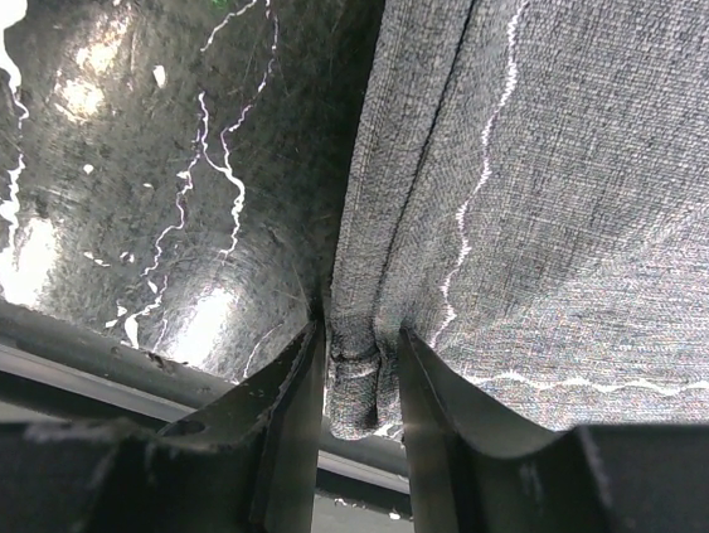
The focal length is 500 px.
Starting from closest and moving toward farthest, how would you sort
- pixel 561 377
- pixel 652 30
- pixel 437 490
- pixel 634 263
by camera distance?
1. pixel 437 490
2. pixel 652 30
3. pixel 634 263
4. pixel 561 377

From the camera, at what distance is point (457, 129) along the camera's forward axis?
0.112 metres

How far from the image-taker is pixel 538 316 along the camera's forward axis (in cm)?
14.6

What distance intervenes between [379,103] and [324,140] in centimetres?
1.6

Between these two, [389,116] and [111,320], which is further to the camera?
[111,320]

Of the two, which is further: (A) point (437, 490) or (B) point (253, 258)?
(B) point (253, 258)

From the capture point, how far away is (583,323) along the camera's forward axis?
14.8 cm

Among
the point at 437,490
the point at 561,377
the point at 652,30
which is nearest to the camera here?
the point at 437,490

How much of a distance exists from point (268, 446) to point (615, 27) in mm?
104

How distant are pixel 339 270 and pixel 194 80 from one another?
58 mm

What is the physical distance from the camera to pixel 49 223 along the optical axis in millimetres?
127

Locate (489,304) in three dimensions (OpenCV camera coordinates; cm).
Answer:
(3.9, 1.1, 14.1)

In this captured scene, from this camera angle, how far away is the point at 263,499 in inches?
2.45

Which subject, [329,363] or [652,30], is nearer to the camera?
[652,30]

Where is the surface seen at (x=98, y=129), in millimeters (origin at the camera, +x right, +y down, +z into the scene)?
(-58, -31, 114)

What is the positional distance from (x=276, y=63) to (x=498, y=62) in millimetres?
47

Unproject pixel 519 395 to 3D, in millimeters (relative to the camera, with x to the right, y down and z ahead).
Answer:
(55, 43, 162)

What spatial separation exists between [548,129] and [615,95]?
0.015 metres

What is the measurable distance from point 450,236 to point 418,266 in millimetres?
12

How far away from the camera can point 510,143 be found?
115mm

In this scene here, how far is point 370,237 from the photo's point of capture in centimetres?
12.8

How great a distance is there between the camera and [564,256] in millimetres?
129

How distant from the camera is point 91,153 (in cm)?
11.7
